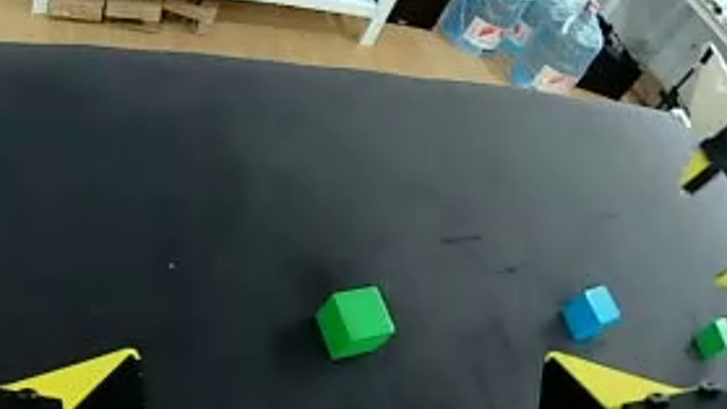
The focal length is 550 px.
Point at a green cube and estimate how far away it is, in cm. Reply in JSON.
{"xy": [353, 319], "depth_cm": 29.4}
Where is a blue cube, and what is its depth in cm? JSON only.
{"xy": [590, 311], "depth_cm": 37.6}
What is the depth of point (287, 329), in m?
0.305
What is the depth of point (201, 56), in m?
0.430
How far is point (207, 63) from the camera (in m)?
0.427
